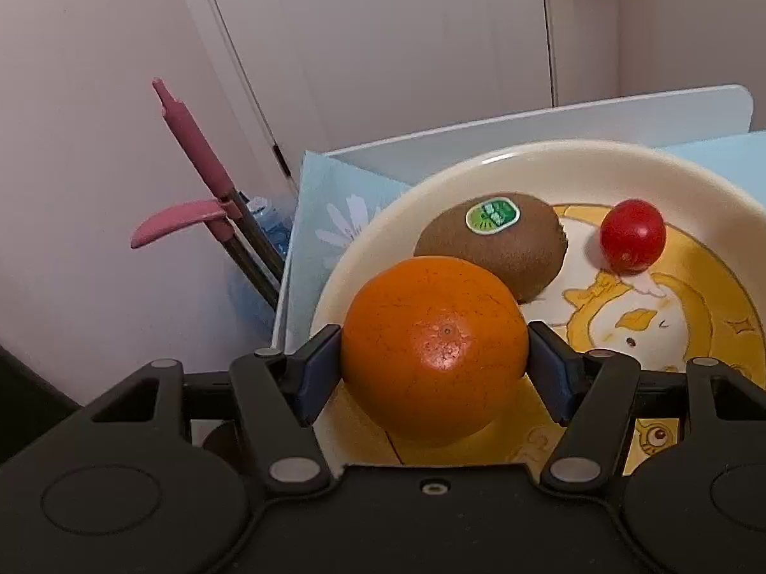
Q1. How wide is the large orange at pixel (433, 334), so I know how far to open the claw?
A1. 0.053 m.

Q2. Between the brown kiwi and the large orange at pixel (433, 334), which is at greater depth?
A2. The brown kiwi.

